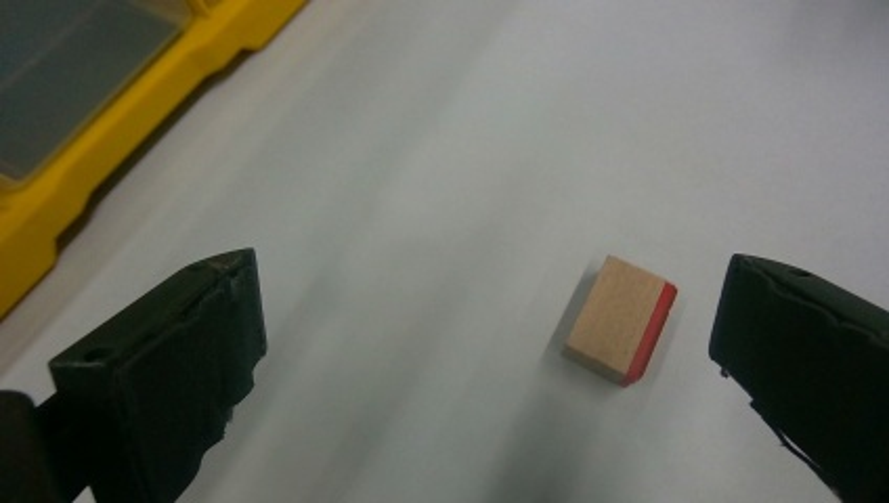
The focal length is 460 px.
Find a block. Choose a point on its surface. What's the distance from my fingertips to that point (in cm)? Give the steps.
Where the fingertips would meet: pixel (483, 282), depth ≈ 11.4 cm
Block: pixel (619, 325), depth ≈ 14.3 cm
Ahead = object depth - fingertip depth = 14.3 - 11.4 = 2.9 cm
Right of the fingertips ≈ 4.6 cm
Down from the fingertips ≈ 1.6 cm
Total distance = √(ahead² + right² + down²) = √(2.9² + 4.6² + 1.6²) = 5.7 cm
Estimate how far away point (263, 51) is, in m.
0.24
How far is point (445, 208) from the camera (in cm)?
18.6
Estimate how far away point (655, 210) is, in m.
0.17
